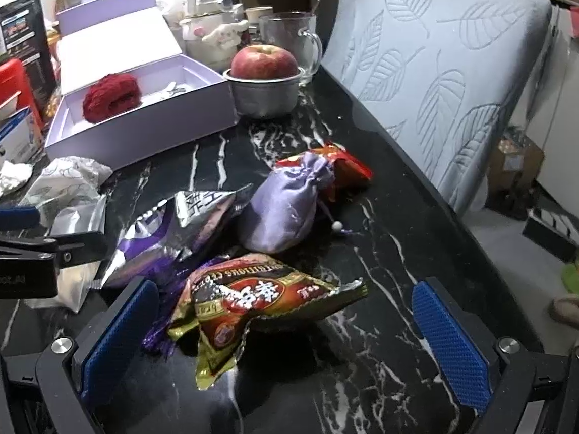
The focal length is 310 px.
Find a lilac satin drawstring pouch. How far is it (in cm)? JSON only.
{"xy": [287, 206], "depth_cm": 18.3}
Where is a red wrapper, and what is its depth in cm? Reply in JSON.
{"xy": [343, 166], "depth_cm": 24.2}
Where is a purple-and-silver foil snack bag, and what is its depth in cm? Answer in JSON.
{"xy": [171, 236], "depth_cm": 17.9}
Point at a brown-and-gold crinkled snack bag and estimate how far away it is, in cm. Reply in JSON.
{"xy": [262, 307], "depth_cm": 11.9}
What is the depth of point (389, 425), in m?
0.11
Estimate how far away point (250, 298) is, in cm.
12.1
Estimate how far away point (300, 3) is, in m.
3.47
